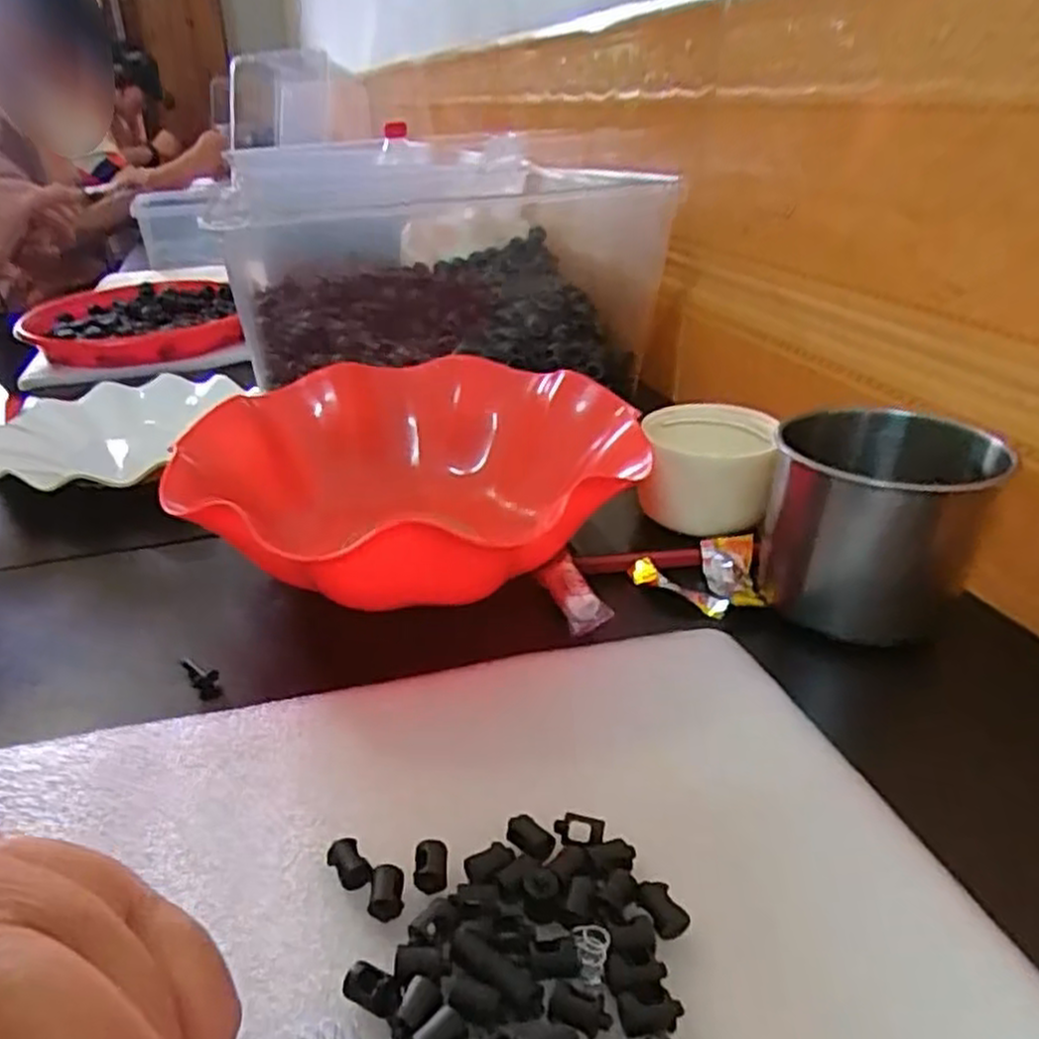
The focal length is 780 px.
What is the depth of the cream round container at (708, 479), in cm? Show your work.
Edge pixels: (638, 485), (770, 484)
True size ~ 6.6 cm
Apparent size = sqrt((770 - 638)**2 + (485 - 484)**2) = 132 px
Distance = focal length * true size / apparent size = 780 * 6.6 / 132 = 39.0 cm
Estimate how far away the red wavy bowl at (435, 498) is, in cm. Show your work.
Edge pixels: (160, 504), (652, 464)
True size ~ 25.0 cm
Apparent size = sqrt((652 - 160)**2 + (504 - 464)**2) = 494 px
Distance = focal length * true size / apparent size = 780 * 25.0 / 494 = 39.5 cm
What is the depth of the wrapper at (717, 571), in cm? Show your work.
Edge pixels: (629, 575), (754, 545)
True size ~ 6.0 cm
Apparent size = sqrt((754 - 629)**2 + (575 - 545)**2) = 129 px
Distance = focal length * true size / apparent size = 780 * 6.0 / 129 = 36.3 cm
